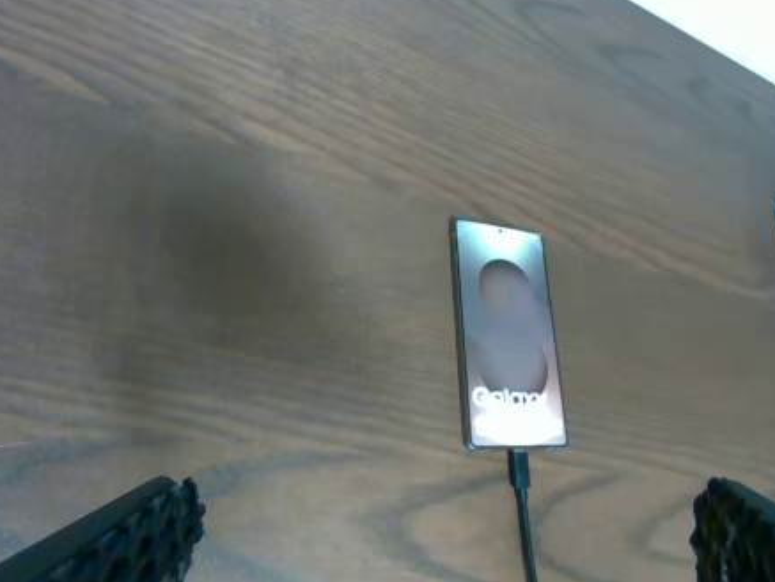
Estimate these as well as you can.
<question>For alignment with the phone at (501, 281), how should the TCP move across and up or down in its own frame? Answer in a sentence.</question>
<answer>The in-plane displacement from the gripper axis to the phone at (501, 281) amounts to 3.8 cm to the right and 9.1 cm down.</answer>
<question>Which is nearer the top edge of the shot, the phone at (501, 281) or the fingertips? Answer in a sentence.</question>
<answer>The phone at (501, 281) is nearer the top of the shot than the fingertips.</answer>
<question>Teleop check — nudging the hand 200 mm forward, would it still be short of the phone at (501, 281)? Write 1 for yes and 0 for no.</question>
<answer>1</answer>
